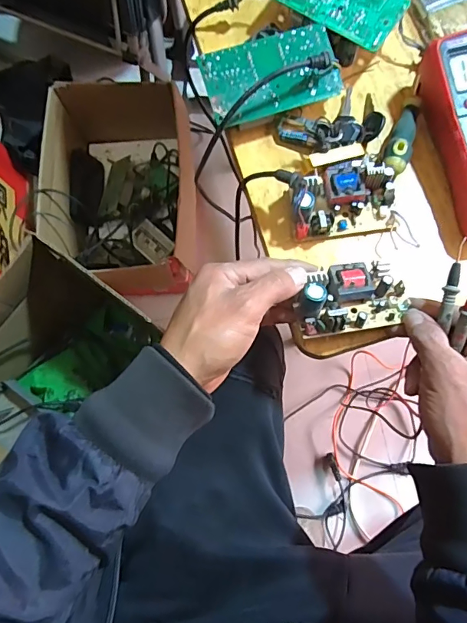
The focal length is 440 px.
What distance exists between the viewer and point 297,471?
33.97 inches

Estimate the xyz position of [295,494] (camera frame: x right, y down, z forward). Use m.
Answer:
(0.125, 0.368, 0.849)

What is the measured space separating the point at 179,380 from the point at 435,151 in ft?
1.079

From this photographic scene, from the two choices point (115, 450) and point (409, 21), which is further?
point (409, 21)

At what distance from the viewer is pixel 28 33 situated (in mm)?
1167

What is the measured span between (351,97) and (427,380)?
292mm

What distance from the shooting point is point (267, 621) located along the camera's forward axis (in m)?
0.406

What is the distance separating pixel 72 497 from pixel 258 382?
20.6cm

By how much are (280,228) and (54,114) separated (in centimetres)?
68.9

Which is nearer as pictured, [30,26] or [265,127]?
[265,127]

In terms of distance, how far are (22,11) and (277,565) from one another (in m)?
1.326

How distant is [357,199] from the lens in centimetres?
39.6

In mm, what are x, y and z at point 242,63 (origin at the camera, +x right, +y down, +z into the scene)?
(9, -229, 416)

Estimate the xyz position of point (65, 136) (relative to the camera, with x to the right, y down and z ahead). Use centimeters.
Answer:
(-34.4, -35.9, 93.5)

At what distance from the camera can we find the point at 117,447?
28.0 cm

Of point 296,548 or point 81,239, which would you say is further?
point 81,239

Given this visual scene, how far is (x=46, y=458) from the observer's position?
27.7cm

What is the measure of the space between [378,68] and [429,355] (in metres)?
0.304

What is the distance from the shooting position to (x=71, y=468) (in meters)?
0.270

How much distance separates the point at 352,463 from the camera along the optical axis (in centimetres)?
86.5

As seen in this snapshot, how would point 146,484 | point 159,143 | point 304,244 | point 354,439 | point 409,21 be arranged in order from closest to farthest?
point 146,484 → point 304,244 → point 409,21 → point 354,439 → point 159,143

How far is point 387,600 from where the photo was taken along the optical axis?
426 millimetres

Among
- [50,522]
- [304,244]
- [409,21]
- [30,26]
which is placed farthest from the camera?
[30,26]
